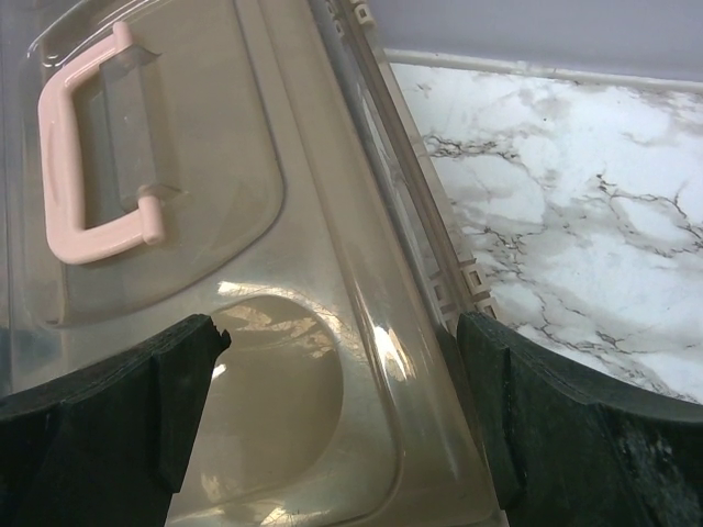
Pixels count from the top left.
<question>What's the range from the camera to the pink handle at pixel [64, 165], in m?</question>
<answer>Maybe 0.21 m.</answer>
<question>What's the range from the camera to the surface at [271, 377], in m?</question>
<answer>Maybe 0.18 m.</answer>
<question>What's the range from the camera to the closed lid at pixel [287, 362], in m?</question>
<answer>Maybe 0.17 m.</answer>
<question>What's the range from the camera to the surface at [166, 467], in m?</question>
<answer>Maybe 0.11 m.</answer>
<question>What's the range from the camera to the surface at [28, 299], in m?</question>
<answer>Maybe 0.21 m.</answer>
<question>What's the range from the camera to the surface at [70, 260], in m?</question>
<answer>Maybe 0.20 m.</answer>
